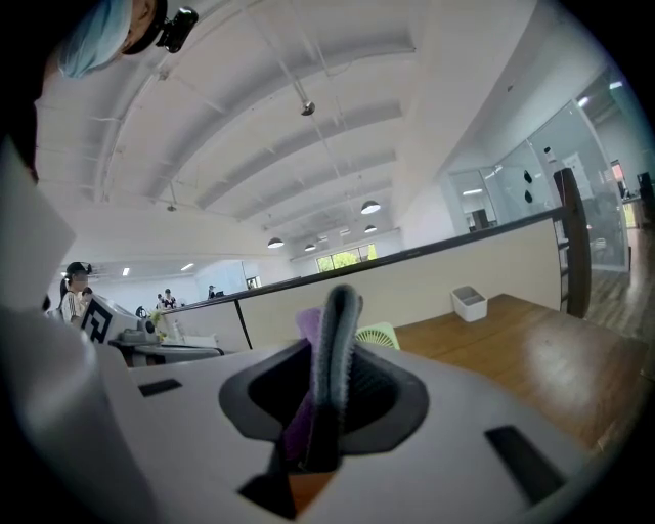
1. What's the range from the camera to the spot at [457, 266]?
50.3 centimetres.
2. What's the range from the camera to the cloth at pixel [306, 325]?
10.2 centimetres.
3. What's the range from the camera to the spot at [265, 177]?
336.0 centimetres.
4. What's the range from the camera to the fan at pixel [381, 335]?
33.6 centimetres.
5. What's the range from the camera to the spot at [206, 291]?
434.5 centimetres.
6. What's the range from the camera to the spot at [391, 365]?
6.4 centimetres.
